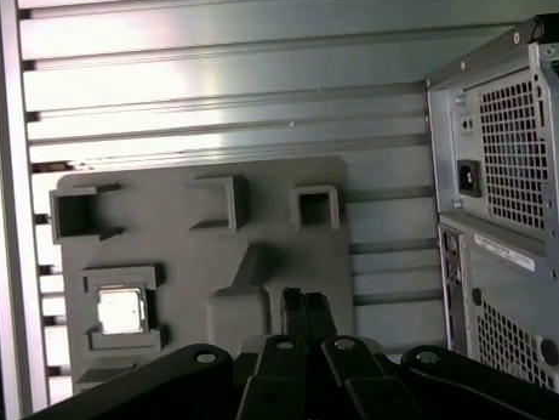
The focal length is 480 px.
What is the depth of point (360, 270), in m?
0.366
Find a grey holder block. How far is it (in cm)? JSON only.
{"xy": [203, 261], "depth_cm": 36.2}
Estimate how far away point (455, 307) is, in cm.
33.3
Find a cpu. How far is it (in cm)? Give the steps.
Position in the image: (123, 312)
Edge pixels: (97, 310), (146, 310)
Size in pixels = 146 - 97 = 49 px
Physical size ≈ 3.6 cm
Distance = focal length · physical size / size in pixels = 480 · 3.6 / 49 = 35.3 cm
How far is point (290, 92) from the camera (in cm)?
36.6
